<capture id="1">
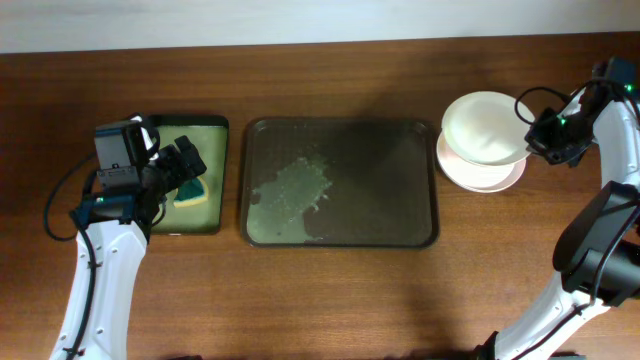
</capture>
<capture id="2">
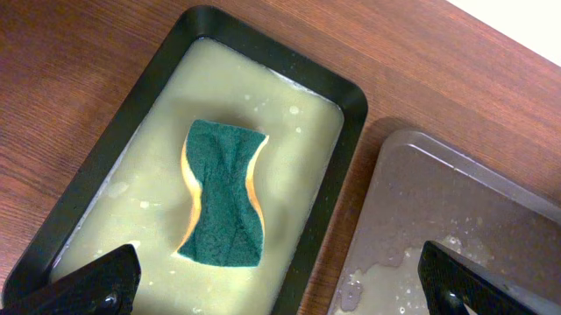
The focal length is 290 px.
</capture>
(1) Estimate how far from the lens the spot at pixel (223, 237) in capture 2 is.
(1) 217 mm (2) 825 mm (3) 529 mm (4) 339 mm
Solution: 1
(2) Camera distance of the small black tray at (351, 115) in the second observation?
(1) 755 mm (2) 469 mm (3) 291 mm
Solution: 3
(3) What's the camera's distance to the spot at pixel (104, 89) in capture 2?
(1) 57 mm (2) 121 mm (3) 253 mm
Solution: 3
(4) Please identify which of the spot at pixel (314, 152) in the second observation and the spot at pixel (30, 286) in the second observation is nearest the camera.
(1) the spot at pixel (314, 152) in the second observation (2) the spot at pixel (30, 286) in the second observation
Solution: 2
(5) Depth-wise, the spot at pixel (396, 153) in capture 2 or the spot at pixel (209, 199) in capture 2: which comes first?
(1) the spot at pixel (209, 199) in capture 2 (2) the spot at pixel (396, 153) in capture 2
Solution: 1
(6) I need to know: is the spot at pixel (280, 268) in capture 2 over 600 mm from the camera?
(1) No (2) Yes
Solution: 1
